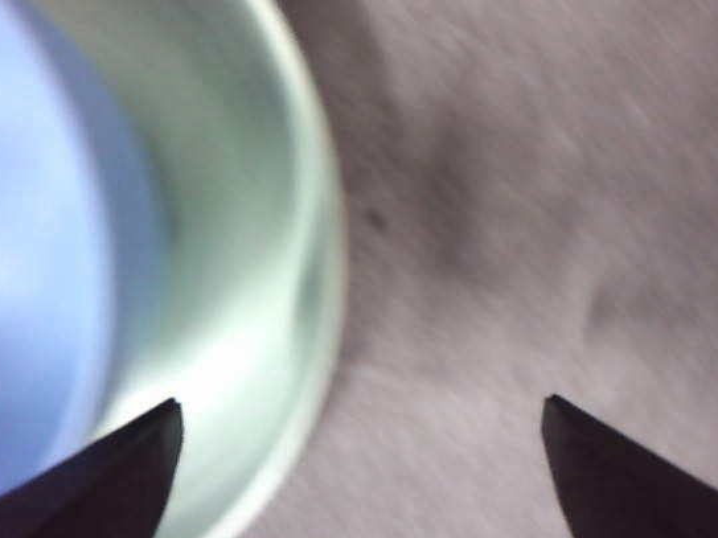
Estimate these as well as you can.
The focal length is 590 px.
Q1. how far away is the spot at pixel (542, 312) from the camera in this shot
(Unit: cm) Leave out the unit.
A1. 14.8

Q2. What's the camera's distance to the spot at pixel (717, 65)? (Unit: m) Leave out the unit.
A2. 0.133

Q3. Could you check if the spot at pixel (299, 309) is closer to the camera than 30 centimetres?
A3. yep

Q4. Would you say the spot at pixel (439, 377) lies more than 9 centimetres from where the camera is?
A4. yep

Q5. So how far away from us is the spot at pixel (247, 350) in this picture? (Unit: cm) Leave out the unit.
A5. 16.6

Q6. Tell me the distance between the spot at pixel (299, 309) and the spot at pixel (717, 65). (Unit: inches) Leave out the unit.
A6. 4.5

